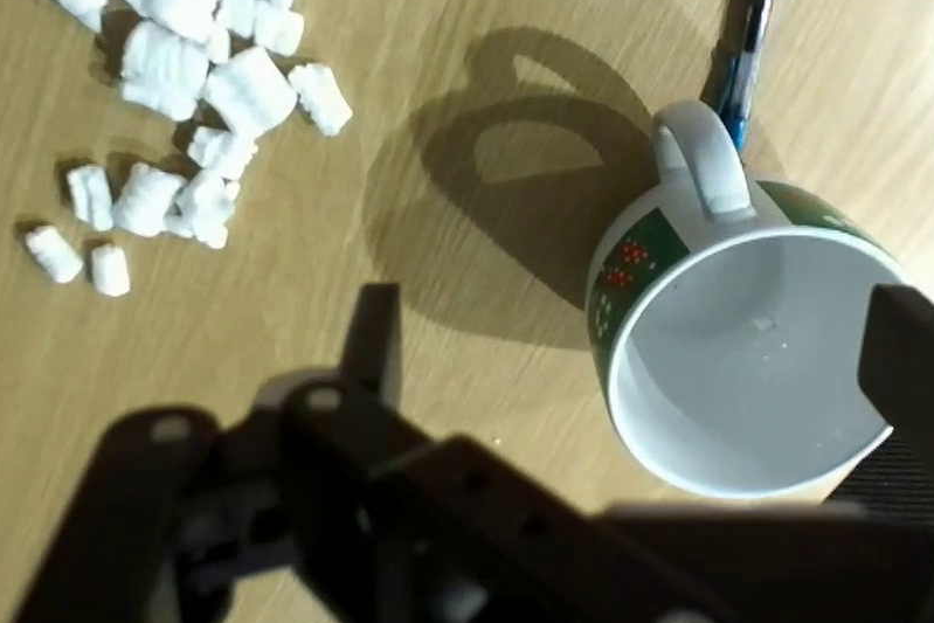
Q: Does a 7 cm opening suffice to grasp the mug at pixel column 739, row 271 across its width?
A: no
